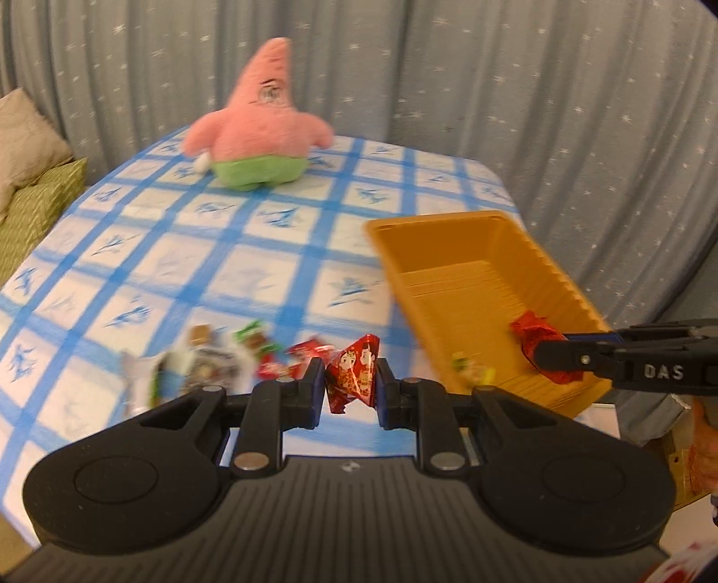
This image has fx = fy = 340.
Estimate the distance from the camera to pixel (166, 85). In inches, please. Just the number. Answer: 27.9
Estimate the distance from the camera to pixel (232, 314). In inches, please. Just the number. Answer: 13.4
Estimate the distance from the camera to pixel (317, 13). In inches, please. Just the number. Answer: 24.1
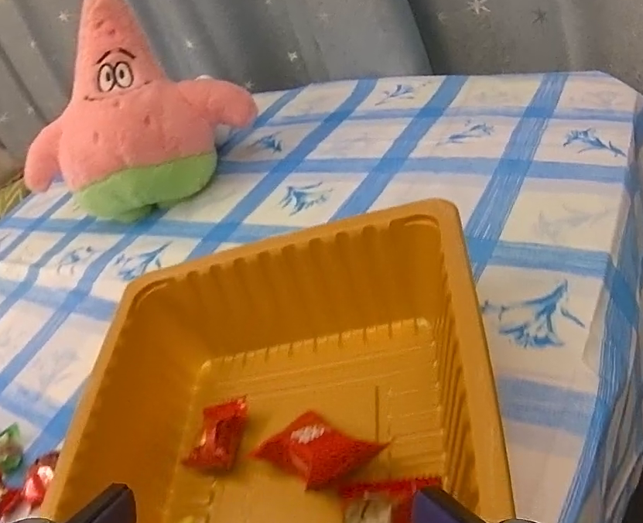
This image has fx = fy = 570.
Estimate the distance from the camera to pixel (189, 489). In inches, please. Just the number. Answer: 12.0
Estimate the distance from the camera to pixel (221, 480). In inches, please. Just the number. Answer: 11.9
Estimate the distance from the camera to pixel (402, 193). In inches, please. Just the number. Answer: 18.9
